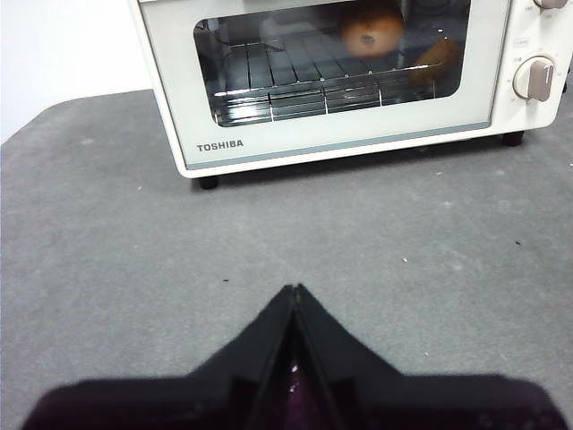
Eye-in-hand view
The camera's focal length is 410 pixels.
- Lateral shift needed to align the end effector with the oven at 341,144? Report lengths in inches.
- 1.8 in to the right
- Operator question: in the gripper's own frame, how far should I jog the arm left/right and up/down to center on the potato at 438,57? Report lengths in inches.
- 4.9 in to the right, 3.0 in up
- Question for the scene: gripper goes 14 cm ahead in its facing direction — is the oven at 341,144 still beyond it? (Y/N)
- Y
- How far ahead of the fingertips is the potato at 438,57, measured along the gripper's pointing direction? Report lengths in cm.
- 27.2 cm
